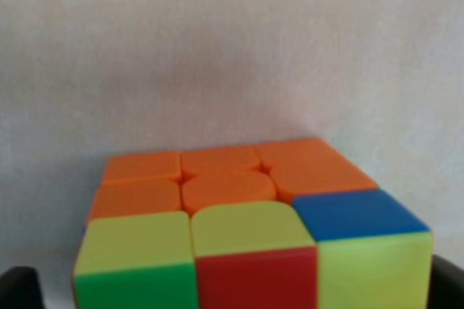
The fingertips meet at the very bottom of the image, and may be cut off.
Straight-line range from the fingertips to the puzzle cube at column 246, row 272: 4.1 centimeters.
